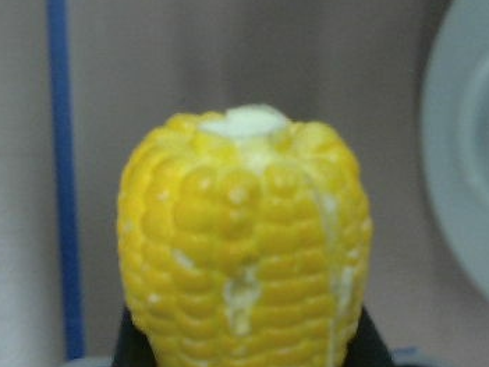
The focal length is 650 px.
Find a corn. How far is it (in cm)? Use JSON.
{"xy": [245, 223], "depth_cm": 11.4}
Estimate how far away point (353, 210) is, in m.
0.123
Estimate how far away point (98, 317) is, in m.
0.320
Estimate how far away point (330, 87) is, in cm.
33.0
